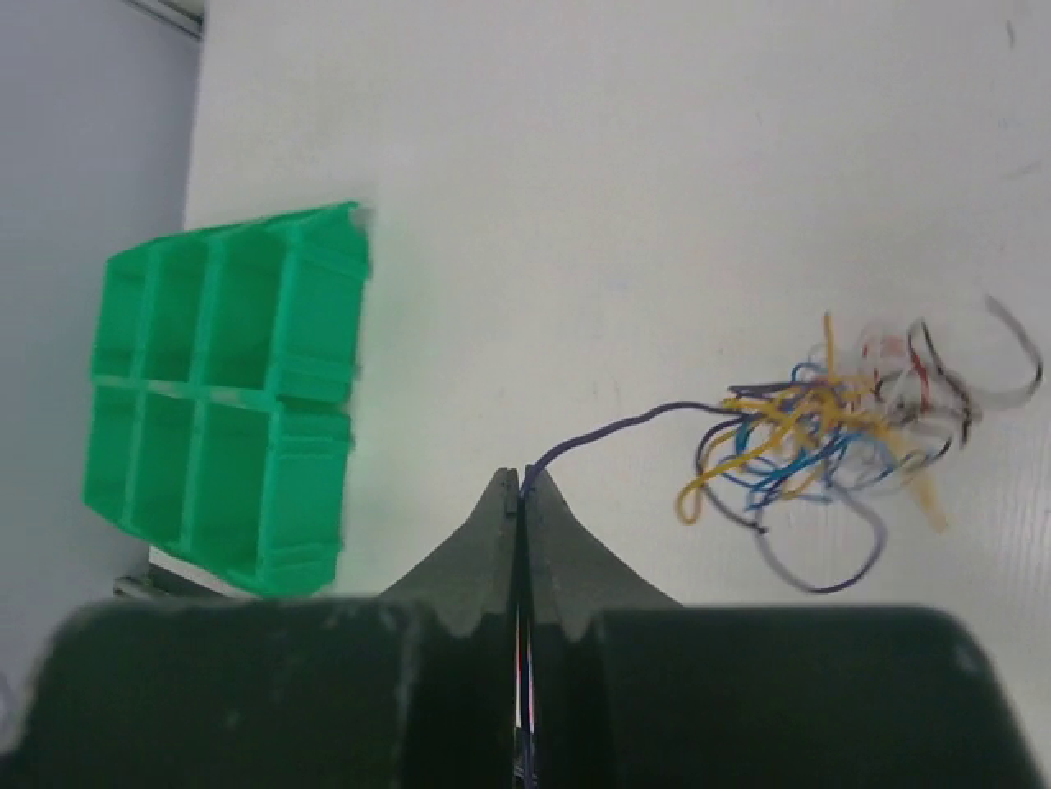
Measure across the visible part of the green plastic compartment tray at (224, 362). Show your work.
Real size ~ 30.4 cm
Edge pixels: (206, 568), (239, 226)
Size in the image = sqrt((239 - 206)**2 + (568 - 226)**2) = 344 px
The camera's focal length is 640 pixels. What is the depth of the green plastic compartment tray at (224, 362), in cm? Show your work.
Depth = focal length * real size / size in the image = 640 * 30.4 / 344 = 56.6 cm
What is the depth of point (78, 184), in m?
0.748
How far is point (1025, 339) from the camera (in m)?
0.291
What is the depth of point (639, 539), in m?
0.394
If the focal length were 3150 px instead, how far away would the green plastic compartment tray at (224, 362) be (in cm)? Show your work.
Depth = focal length * real size / size in the image = 3150 * 30.4 / 344 = 278.4 cm
